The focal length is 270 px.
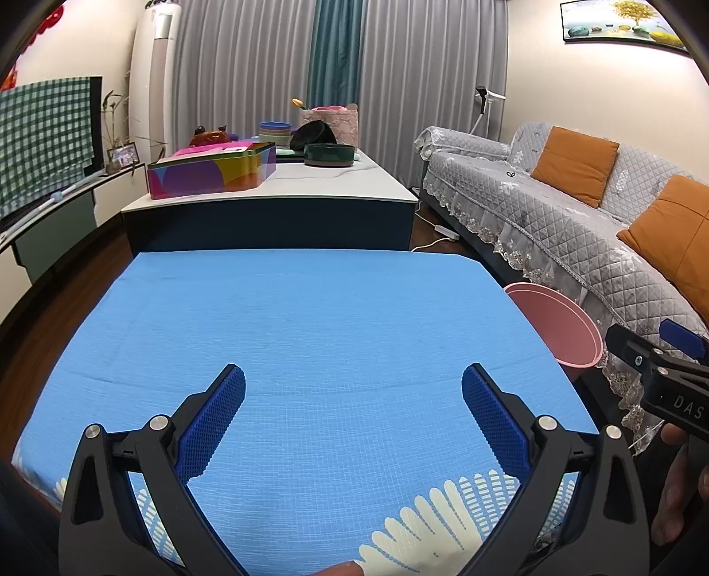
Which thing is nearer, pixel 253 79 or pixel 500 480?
pixel 500 480

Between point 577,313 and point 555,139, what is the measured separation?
4.249 feet

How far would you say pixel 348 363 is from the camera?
278 millimetres

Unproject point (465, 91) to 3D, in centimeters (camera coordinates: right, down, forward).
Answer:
(96.5, -171.6, 177.4)

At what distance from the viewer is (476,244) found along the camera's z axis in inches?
45.31

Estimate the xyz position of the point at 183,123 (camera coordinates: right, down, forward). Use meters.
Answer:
(-1.454, -1.400, 1.647)

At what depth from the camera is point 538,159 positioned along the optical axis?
1328 millimetres

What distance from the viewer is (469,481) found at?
0.17 m

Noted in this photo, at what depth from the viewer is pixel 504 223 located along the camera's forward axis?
0.91 m

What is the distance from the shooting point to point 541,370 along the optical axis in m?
0.27

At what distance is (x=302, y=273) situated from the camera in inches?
16.30

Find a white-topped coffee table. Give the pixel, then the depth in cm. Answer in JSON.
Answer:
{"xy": [284, 186], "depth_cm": 47.3}

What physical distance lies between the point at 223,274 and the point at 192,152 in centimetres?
31.8

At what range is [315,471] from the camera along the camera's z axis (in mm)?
178

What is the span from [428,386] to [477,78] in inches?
103.51

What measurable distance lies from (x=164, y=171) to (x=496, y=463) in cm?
65.6

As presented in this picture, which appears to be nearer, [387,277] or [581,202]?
[387,277]

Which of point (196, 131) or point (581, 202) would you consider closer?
point (196, 131)

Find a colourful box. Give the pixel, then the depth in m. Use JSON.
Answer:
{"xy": [208, 171], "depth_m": 0.410}

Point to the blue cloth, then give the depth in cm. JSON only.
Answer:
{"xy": [310, 337], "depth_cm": 30.4}
